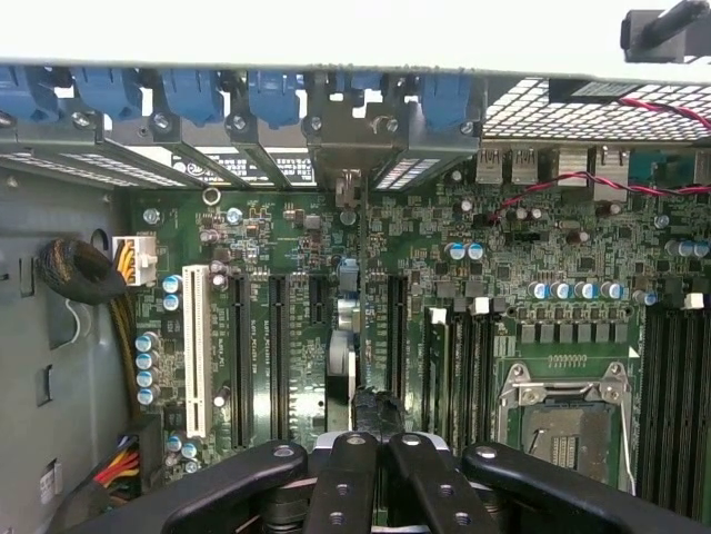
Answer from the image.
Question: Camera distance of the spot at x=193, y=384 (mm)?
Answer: 217 millimeters.

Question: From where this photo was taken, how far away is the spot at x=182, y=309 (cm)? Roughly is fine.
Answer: 22 centimeters.

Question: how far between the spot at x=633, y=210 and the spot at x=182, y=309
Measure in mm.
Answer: 245 millimeters.

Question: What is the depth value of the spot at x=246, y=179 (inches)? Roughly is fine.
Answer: 8 inches.

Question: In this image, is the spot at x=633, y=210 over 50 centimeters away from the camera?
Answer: No.

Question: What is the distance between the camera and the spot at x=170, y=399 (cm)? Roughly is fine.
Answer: 23 centimeters.

